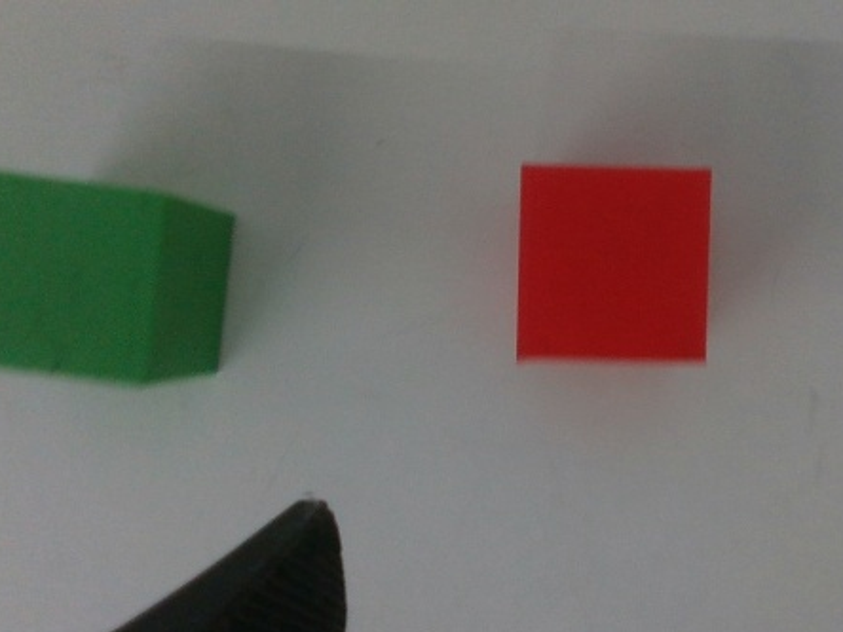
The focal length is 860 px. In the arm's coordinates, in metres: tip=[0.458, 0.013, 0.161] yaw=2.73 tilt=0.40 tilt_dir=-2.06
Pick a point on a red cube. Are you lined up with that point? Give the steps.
Red cube: at (614, 262)
Where the gripper would land: (559, 470)
Error right in the image ≈ 0.012 m
Error up in the image ≈ 0.059 m
Image right, in the arm's axes = (cos(yaw), sin(yaw)) = (cos(2.73), sin(2.73)) = (-0.916, 0.400)
Image up, in the arm's axes = (-sin(yaw), cos(yaw)) = (-0.400, -0.916)
Move = error right * image right + error up * image up = 0.012 * (-0.916, 0.400) + 0.059 * (-0.400, -0.916) = (-0.035, -0.049) m
Goal = tip + move = (0.458, 0.013) + (-0.035, -0.049) = (0.423, -0.036) m
Distance to move = sqrt((-0.035)^2 + (-0.049)^2) = 0.060 m
Lined up (within 0.02 m)? 0.060 >= 0.02, so no
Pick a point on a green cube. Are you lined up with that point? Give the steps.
Green cube: at (88, 278)
Where the gripper would land: (559, 470)
Error right in the image ≈ -0.124 m
Error up in the image ≈ 0.054 m
Image right, in the arm's axes = (cos(yaw), sin(yaw)) = (cos(2.73), sin(2.73)) = (-0.916, 0.400)
Image up, in the arm's axes = (-sin(yaw), cos(yaw)) = (-0.400, -0.916)
Move = error right * image right + error up * image up = -0.124 * (-0.916, 0.400) + 0.054 * (-0.400, -0.916) = (0.092, -0.099) m
Goal = tip + move = (0.458, 0.013) + (0.092, -0.099) = (0.550, -0.086) m
Distance to move = sqrt(0.092^2 + (-0.099)^2) = 0.135 m
Lined up (within 0.02 m)? 0.135 >= 0.02, so no
